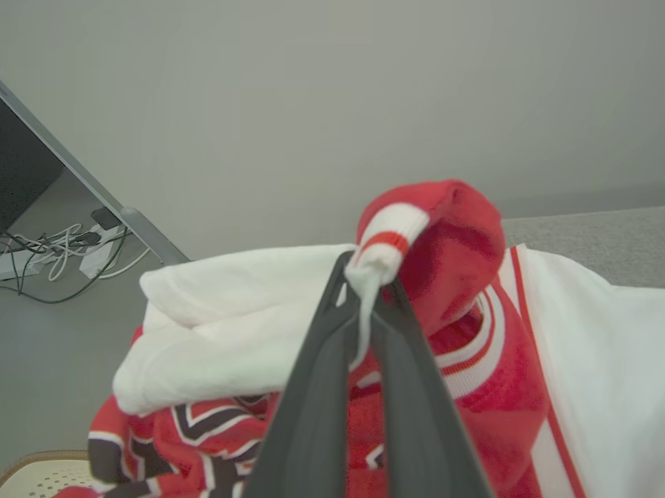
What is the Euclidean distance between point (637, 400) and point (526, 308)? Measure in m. 0.061 m.
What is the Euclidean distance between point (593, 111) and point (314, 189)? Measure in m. 0.379 m.
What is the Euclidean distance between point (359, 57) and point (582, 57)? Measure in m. 0.244 m.
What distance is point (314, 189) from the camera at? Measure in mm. 518 mm.
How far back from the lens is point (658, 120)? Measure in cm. 34.5 cm.
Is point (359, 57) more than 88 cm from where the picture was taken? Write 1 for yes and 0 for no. 0
